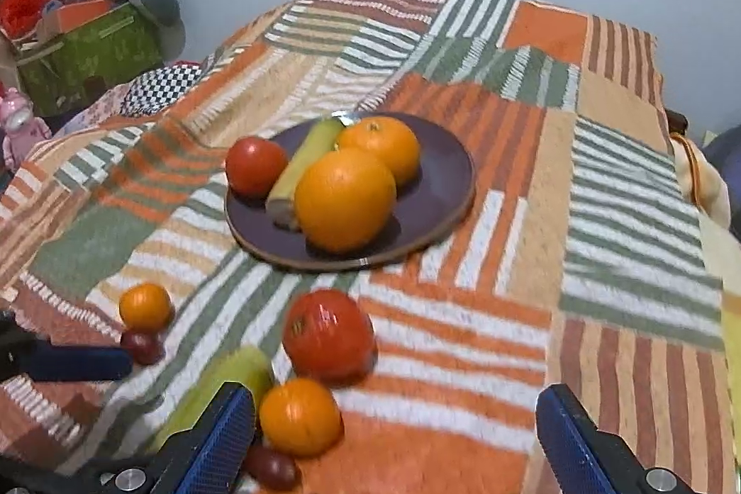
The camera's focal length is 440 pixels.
Q: How should the dark plate located at column 435, row 202 be displaced, using the camera's left/right, up/down and forward/back directions, so that it sits where the red tomato located at column 328, row 334 is?
A. 6 centimeters right, 8 centimeters up, 11 centimeters back
B. 6 centimeters left, 8 centimeters up, 11 centimeters back
C. 6 centimeters right, 8 centimeters down, 11 centimeters back
D. 6 centimeters left, 8 centimeters down, 11 centimeters back
A: D
Q: The dark plate located at column 435, row 202 is fixed in place; which horizontal direction should the smaller orange located at column 143, row 307 be shifted to reach it?
A. left
B. right
A: B
Q: in the image, relative to the small orange located at column 301, row 419, is the smaller orange located at column 143, row 307 left or right?
A. left
B. right
A: A
Q: If the robot picked up the smaller orange located at column 143, row 307 and carried it over to the dark plate located at column 435, row 202, would it move up or down in the image?
A. down
B. up
A: B
Q: camera-relative depth of the dark plate located at column 435, row 202 versus the small orange located at column 301, row 419: farther or closer?
A. farther
B. closer
A: A
